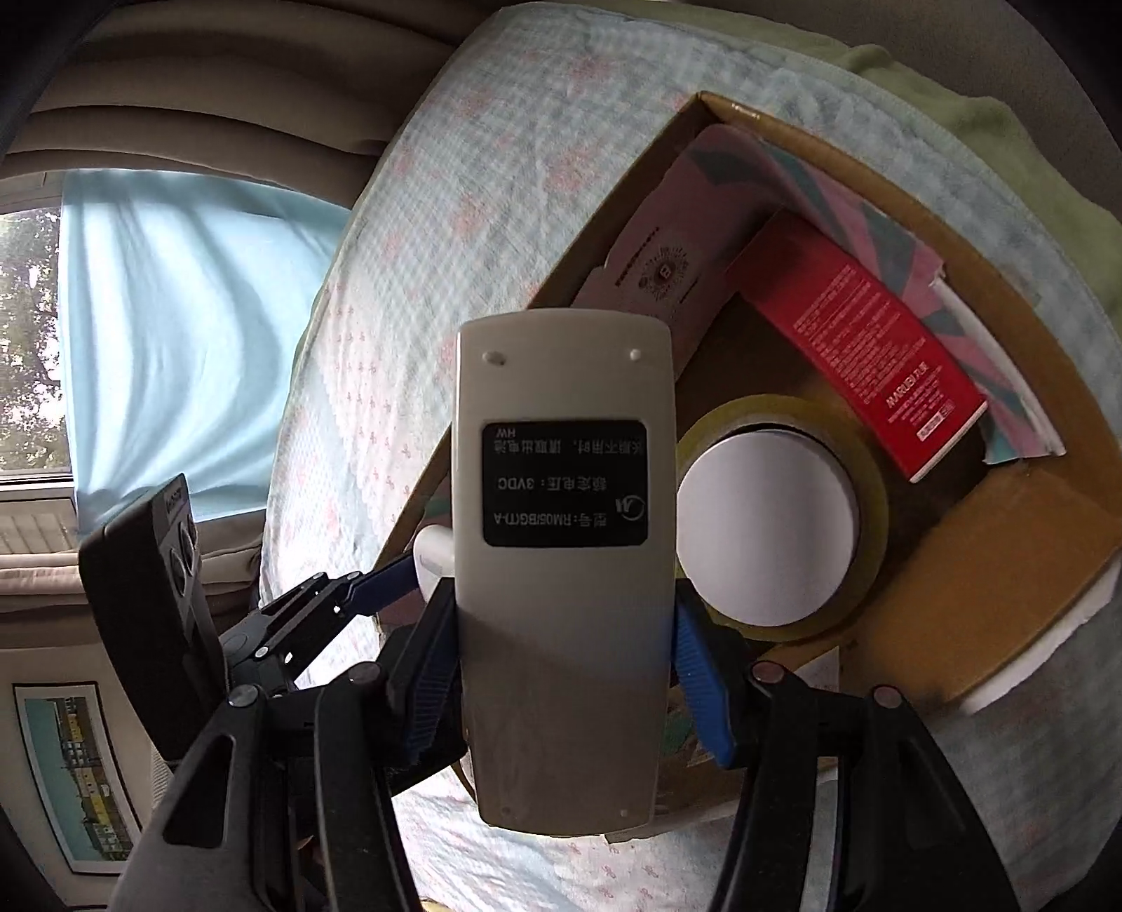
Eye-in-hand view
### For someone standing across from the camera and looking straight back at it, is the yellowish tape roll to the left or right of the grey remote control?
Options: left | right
left

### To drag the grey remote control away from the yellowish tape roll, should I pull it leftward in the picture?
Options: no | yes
yes

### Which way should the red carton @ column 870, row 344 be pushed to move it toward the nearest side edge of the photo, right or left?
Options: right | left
right

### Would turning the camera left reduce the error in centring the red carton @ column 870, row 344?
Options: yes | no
no

